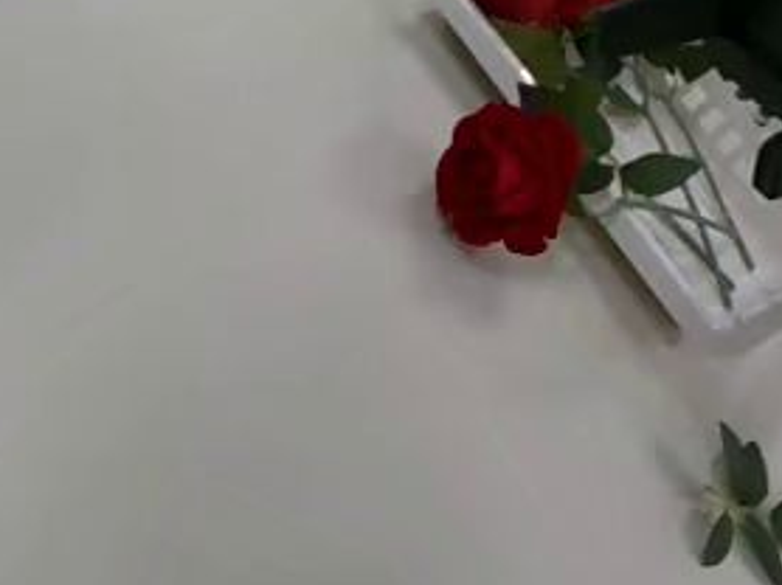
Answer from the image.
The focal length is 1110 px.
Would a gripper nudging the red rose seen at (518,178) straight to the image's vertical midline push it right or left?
left

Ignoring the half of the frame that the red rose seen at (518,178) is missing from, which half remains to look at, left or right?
right

